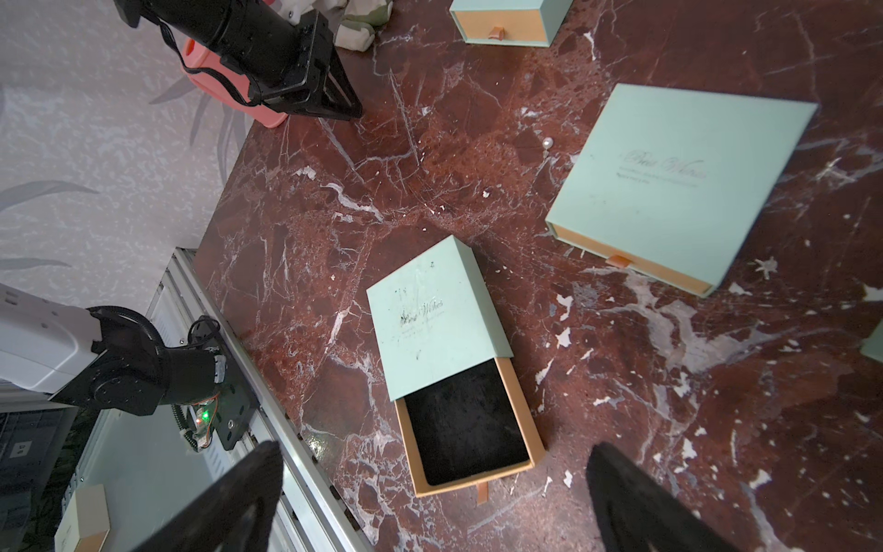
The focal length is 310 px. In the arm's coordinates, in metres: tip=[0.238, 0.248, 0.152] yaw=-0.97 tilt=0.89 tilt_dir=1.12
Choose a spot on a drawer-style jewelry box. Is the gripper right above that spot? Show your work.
Drawer-style jewelry box: at (437, 315)
Going straight down, the gripper lands at: (543, 410)
Gap right in the image: about -0.062 m
Gap up in the image: about 0.060 m
Image right, in the arm's axes = (cos(yaw), sin(yaw)) = (cos(-0.97), sin(-0.97)) = (0.565, -0.825)
Image up, in the arm's axes = (-sin(yaw), cos(yaw)) = (0.825, 0.565)
Move = gap right * image right + gap up * image up = -0.062 * (0.565, -0.825) + 0.060 * (0.825, 0.565) = (0.014, 0.085) m
Target = tip + move = (0.238, 0.248) + (0.014, 0.085) = (0.252, 0.333) m
Distance to move = sqrt(0.014^2 + 0.085^2) = 0.086 m
Lined up (within 0.02 m)? 0.086 >= 0.02, so no
